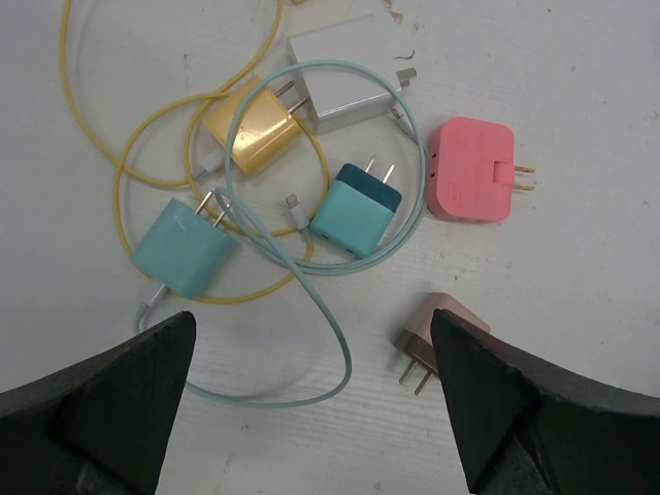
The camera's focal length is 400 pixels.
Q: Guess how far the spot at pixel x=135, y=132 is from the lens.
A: About 238 millimetres
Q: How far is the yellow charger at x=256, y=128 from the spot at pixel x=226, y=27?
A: About 84 millimetres
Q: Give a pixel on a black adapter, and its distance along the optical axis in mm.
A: Black adapter not visible
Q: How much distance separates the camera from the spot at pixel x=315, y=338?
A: About 253 millimetres
